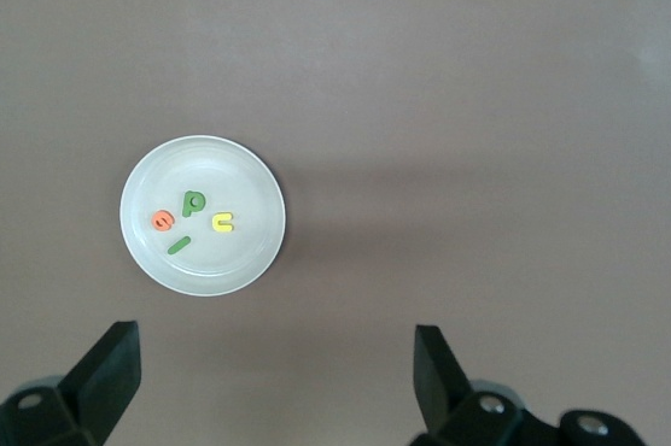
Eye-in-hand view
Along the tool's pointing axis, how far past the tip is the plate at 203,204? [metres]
0.411m.
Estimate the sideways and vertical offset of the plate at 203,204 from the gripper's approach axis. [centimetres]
Left: 11.9cm, down: 3.7cm.
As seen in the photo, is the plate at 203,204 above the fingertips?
Yes.
